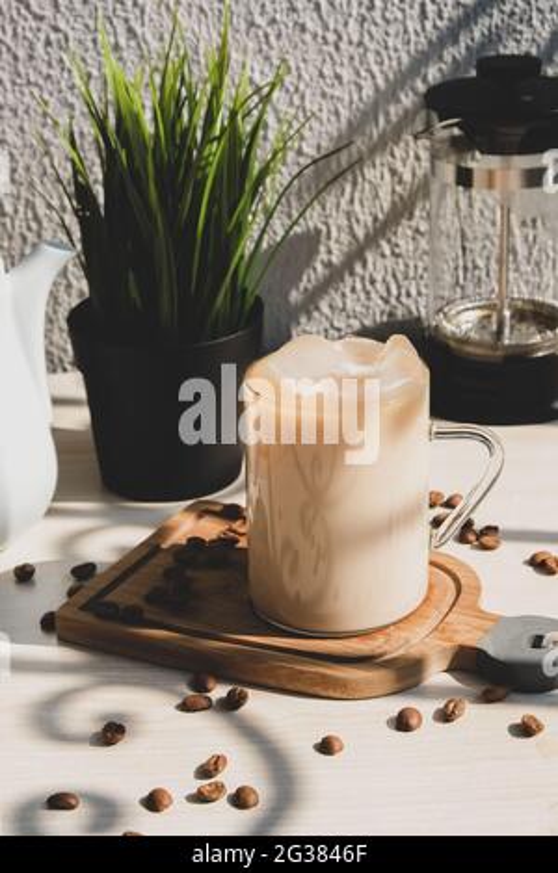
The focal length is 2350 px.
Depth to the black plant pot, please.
45.4 in
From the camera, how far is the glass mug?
40.0 in
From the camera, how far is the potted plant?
44.7 in
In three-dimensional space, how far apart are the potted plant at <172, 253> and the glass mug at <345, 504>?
7.3 in
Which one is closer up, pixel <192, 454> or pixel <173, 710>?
Pixel <173, 710>
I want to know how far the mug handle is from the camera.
41.7 in
